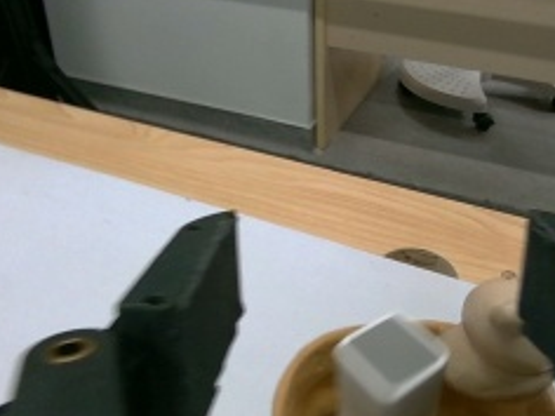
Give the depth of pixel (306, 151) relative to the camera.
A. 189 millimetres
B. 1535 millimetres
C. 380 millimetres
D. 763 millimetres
B
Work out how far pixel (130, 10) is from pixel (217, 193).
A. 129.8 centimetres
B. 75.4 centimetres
A
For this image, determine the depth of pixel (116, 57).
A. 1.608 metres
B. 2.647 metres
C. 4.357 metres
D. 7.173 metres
A
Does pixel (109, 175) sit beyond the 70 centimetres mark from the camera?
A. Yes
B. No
B
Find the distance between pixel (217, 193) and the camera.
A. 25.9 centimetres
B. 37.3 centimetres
B
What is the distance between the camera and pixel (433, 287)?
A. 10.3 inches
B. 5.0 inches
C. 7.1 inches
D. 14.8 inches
A
